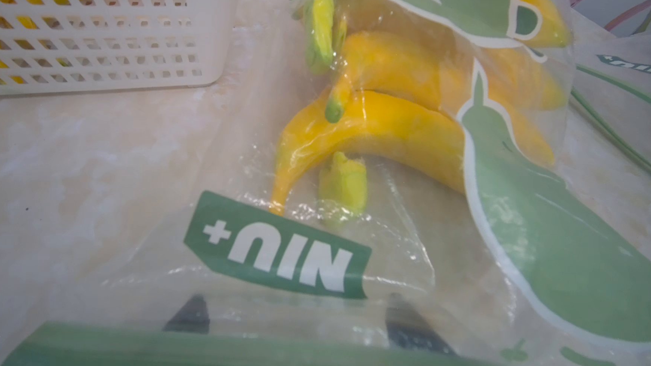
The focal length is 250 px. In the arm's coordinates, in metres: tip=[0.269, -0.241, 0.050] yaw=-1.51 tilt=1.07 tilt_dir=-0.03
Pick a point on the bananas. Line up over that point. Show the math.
Bananas: pixel (369, 131)
Going straight down, the gripper lands at: (285, 320)
Offset right in the picture ≈ 0.041 m
Offset up in the picture ≈ 0.085 m
Picture right, in the arm's axes = (cos(yaw), sin(yaw)) = (cos(-1.51), sin(-1.51)) = (0.061, -0.998)
Picture up, in the arm's axes = (-sin(yaw), cos(yaw)) = (0.998, 0.061)
Move = offset right × picture right + offset up × picture up = 0.041 × (0.061, -0.998) + 0.085 × (0.998, 0.061) = (0.087, -0.036) m
Goal = tip + move = (0.269, -0.241) + (0.087, -0.036) = (0.356, -0.277) m
Length of the move = √(0.087² + (-0.036)²) = 0.094 m
Lined up to begin with (within 0.02 m)? 0.094 ≥ 0.02, so no
